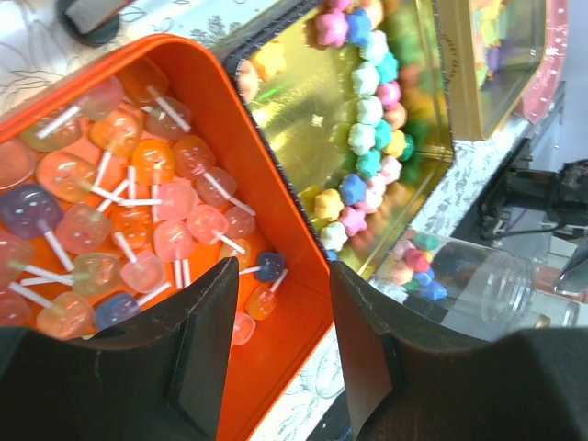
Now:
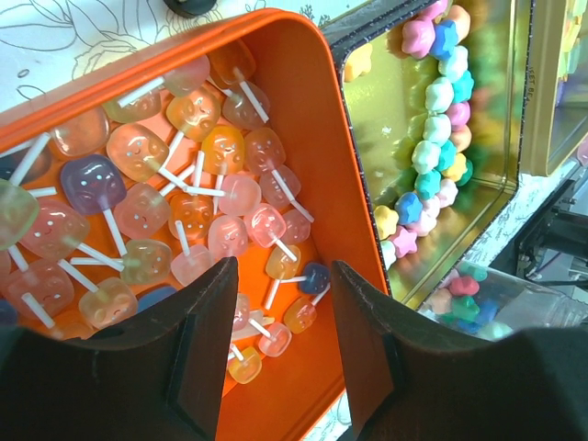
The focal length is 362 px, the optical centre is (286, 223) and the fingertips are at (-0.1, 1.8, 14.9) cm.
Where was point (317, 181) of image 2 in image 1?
[251, 177]
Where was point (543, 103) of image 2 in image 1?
[467, 72]
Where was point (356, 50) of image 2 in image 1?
[258, 54]
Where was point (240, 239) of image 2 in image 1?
[184, 240]
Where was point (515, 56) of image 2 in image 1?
[429, 34]
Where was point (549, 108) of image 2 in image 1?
[474, 77]
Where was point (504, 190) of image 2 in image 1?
[444, 159]
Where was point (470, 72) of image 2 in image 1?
[393, 53]
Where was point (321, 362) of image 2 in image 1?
[283, 343]
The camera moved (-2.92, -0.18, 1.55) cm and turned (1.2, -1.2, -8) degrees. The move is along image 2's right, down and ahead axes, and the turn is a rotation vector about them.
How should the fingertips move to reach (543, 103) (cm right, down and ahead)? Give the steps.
Same point in image 1: (467, 72)
Lens distortion: small
Without the rotation = (467, 72) rotated by (-1.2, 1.2, 8) degrees = (494, 106)
Shift in x = 494 - 543 = -49 px
Pixels from centre = 494 - 286 = 208 px
Depth = (focal length × move right - pixels from centre × move ahead) / shift = (362 × (-2.92) - 208 × 1.55) / (-49) = (-1057.04 - 322.4) / (-49) = -1379.44 / (-49) = 28.2 cm
Right of the camera ≈ 20.3 cm
Down from the camera ≈ -9.6 cm
Offset = (right, down, depth) - fingertips = (20.3, -9.6, 28.2) - (-0.1, 1.8, 14.9) = (20.4, -11.4, 13.3) cm
Between the fingers? no
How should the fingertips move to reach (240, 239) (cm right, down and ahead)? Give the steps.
Same point in image 1: (184, 240)
Lens distortion: small
Without the rotation = (184, 240) rotated by (-1.2, 1.2, 8) degrees = (190, 234)
Shift in x = 190 - 240 = -50 px
Pixels from centre = 190 - 286 = -96 px
Depth = (focal length × move right - pixels from centre × move ahead) / shift = (362 × (-2.92) - (-96) × 1.55) / (-50) = (-1057.04 - (-148.8)) / (-50) = -908.24 / (-50) = 18.2 cm
Right of the camera = (x - centre x) × depth / focal length = (240 - 286) × 18.2 / 362 = -2.3 cm
Down from the camera = (y - centre y) × depth / focal length = (239 - 223) × 18.2 / 362 = 0.8 cm
Offset = (right, down, depth) - fingertips = (-2.3, 0.8, 18.2) - (-0.1, 1.8, 14.9) = (-2.2, -1.0, 3.3) cm
Between the fingers? no
